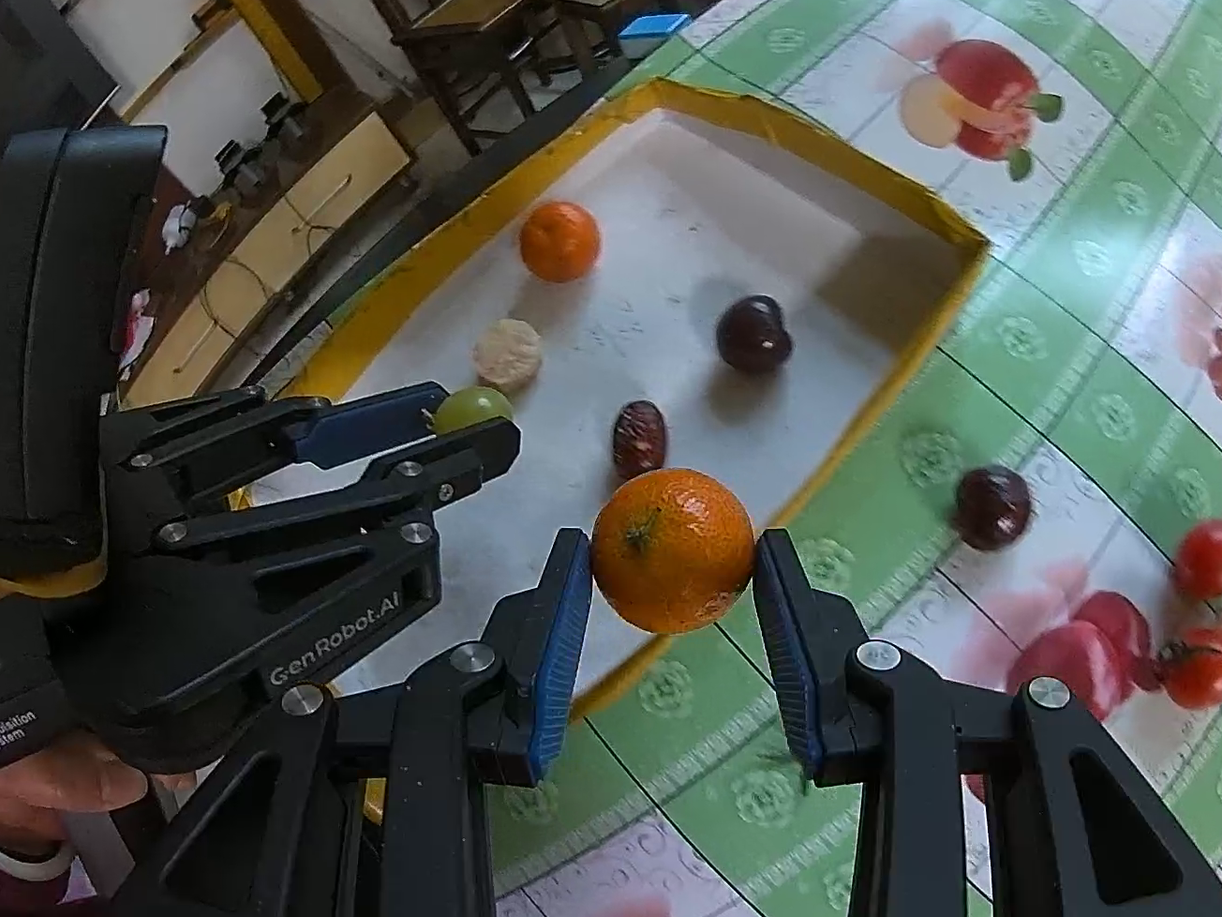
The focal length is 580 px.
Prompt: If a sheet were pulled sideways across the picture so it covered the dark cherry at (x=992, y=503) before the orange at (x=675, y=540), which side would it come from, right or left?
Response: right

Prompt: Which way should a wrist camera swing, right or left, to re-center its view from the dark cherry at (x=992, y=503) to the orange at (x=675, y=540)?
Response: left

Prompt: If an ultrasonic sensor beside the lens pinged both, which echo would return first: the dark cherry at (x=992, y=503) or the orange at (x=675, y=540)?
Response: the orange

